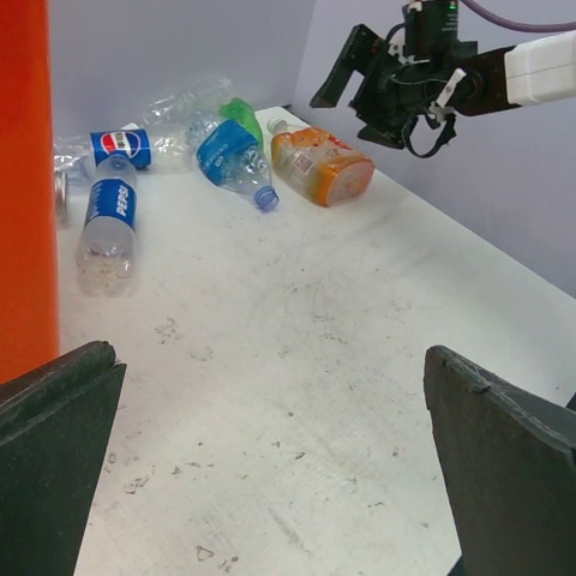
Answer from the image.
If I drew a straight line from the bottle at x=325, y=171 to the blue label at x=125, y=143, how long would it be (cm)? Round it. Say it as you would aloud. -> twenty-nine centimetres
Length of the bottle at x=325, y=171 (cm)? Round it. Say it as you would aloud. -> seventeen centimetres
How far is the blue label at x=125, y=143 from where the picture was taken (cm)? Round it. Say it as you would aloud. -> seventy-two centimetres
